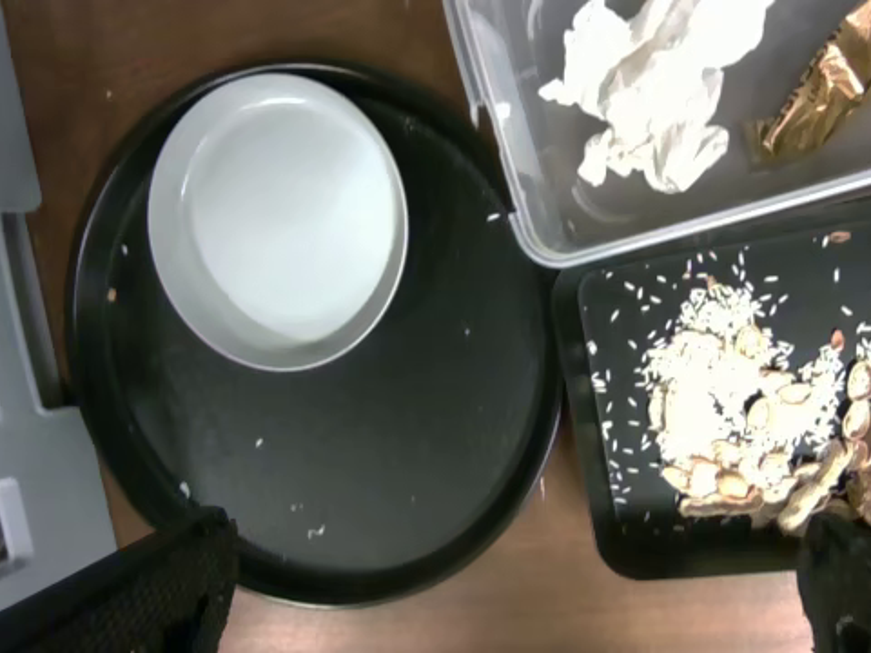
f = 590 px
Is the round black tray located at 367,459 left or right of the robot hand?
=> Left
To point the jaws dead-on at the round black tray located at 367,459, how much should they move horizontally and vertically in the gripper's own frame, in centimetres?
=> 10.2 centimetres to the left, 18.1 centimetres down
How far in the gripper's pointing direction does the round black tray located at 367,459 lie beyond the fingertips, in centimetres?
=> 25.7 centimetres
